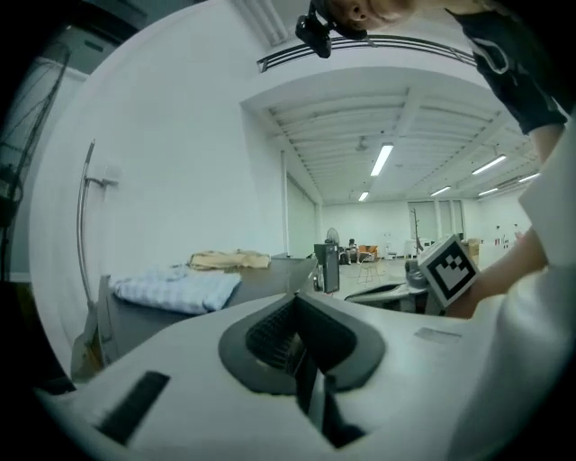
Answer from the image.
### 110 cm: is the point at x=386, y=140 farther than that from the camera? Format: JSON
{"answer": true}

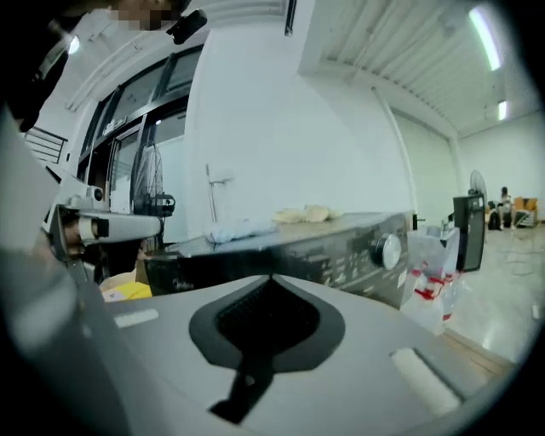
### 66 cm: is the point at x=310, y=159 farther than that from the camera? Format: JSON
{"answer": true}

